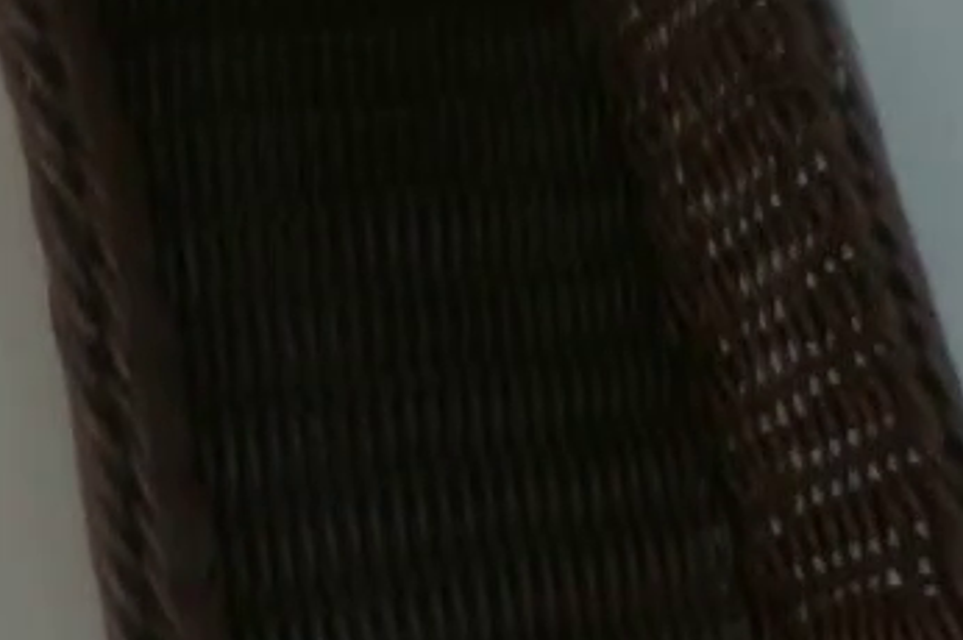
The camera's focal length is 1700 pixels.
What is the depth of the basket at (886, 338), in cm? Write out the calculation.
True size ≈ 18.9 cm
Opposite edges: (76, 427), (918, 266)
Apparent size = √((918 - 76)² + (427 - 266)²) = 857 px
Depth = focal length · true size / apparent size = 1700 · 18.9 / 857 = 37.5 cm
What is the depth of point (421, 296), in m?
0.420
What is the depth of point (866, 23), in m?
0.501
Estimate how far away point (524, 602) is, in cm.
40.2
